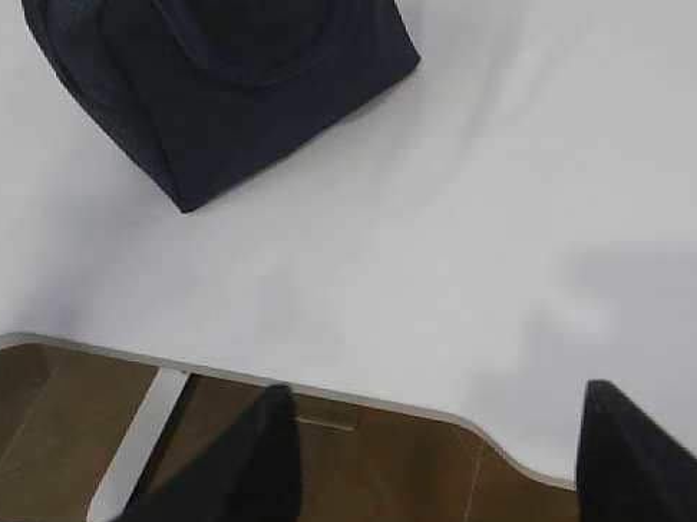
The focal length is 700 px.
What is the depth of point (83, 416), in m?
1.31
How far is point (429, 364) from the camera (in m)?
0.44
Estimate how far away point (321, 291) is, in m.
0.48
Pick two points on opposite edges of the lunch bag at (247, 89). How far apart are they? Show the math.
Actual size: about 23.0 cm
Edge pixels: (66, 89), (387, 89)
Apparent size = 387 - 66 = 321 px
